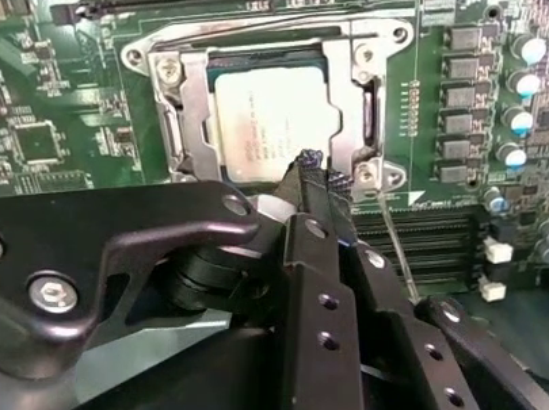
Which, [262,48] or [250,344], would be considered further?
[262,48]

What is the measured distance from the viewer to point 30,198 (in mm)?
85

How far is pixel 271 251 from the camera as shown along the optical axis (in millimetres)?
114

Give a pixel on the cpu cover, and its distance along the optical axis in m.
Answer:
(189, 110), 0.196 m

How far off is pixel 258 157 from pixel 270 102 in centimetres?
2.2

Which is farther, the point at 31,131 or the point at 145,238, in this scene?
the point at 31,131

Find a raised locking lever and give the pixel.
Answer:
(399, 255)

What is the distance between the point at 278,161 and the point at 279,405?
145mm

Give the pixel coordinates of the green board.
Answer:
(16, 84)

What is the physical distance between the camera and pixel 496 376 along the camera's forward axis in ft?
0.33

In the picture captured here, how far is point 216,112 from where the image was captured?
19.7cm

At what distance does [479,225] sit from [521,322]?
0.05 metres

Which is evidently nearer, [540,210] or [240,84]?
[240,84]

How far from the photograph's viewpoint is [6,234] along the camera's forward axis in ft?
0.25

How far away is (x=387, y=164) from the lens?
8.41 inches

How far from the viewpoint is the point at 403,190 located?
0.22m

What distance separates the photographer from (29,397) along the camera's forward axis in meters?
0.07

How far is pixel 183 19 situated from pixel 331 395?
151mm

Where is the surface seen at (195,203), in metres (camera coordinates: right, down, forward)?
(-0.015, 0.000, 0.106)

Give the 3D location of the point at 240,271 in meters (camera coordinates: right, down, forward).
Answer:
(-0.007, 0.014, 0.109)
